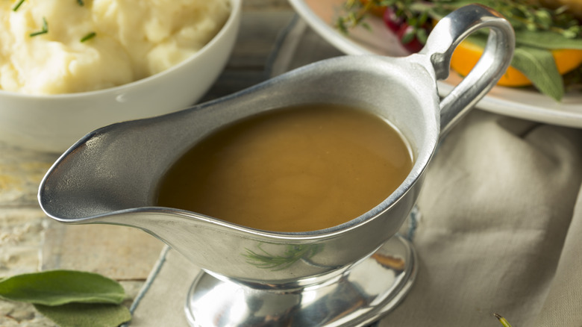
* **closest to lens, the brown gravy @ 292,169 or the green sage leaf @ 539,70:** the brown gravy
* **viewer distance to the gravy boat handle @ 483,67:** 37 cm
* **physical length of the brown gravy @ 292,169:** 10 cm
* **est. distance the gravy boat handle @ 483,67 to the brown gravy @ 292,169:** 9 cm
